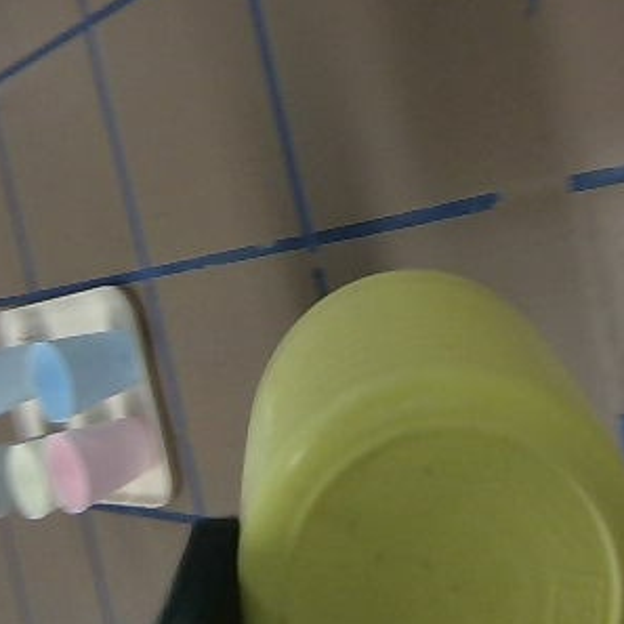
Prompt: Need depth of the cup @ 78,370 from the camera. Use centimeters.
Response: Roughly 88.6 cm.

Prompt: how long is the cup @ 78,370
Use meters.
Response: Roughly 0.099 m.

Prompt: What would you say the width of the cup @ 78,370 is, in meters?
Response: Roughly 0.064 m.

